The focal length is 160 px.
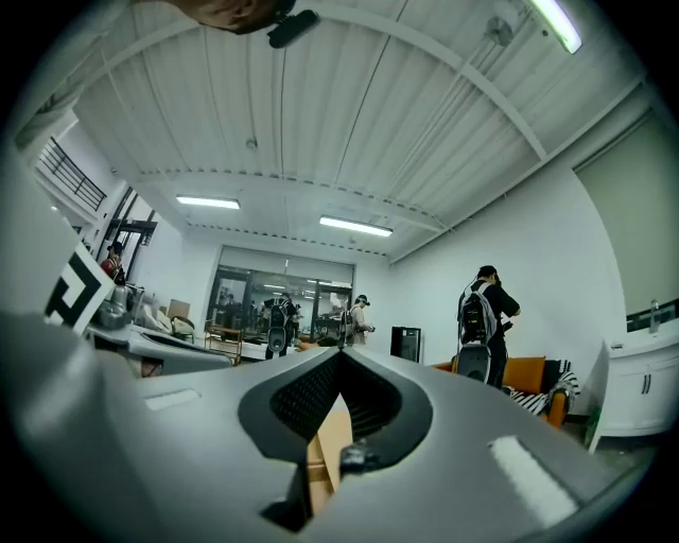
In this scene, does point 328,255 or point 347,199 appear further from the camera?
point 328,255

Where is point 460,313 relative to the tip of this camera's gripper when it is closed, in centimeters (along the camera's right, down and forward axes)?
(103.6, 32.2, 107.6)

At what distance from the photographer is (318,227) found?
307.9 centimetres

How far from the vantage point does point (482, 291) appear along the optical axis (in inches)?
42.56

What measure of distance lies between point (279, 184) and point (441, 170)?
2034 millimetres

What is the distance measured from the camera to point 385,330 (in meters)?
3.56

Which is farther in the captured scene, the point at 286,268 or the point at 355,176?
the point at 286,268

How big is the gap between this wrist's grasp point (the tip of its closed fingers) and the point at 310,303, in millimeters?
3738

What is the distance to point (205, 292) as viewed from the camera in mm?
3043

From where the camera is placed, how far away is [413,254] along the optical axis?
328.4 centimetres

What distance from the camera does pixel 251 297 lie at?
3442 millimetres

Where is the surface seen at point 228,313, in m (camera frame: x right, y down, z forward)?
(-2.633, 1.010, 3.234)

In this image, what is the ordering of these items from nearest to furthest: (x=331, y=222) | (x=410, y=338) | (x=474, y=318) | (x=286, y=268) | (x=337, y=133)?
(x=474, y=318) < (x=337, y=133) < (x=331, y=222) < (x=410, y=338) < (x=286, y=268)

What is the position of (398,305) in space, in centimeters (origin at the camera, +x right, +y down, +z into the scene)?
(129.5, 82.4, 353.0)

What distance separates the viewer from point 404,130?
120.0 centimetres

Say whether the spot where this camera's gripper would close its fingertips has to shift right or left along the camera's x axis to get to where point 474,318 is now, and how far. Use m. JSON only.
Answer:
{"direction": "right", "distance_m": 1.085}

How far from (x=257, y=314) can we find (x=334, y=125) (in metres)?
3.73

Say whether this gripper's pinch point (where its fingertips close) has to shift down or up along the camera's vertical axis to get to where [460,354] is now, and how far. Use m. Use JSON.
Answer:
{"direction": "down", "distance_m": 0.665}

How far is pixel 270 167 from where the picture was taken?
5.720 ft

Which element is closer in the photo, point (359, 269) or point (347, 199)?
point (347, 199)

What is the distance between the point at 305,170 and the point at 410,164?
1253 mm

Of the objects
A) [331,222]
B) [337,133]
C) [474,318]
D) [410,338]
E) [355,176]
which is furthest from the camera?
[410,338]

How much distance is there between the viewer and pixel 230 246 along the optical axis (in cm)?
354.8

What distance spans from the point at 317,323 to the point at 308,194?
2.79m

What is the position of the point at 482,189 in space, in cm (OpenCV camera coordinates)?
(185.4, -106.9, 159.3)

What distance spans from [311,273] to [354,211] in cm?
194.2

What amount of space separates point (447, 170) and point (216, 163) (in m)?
2.92
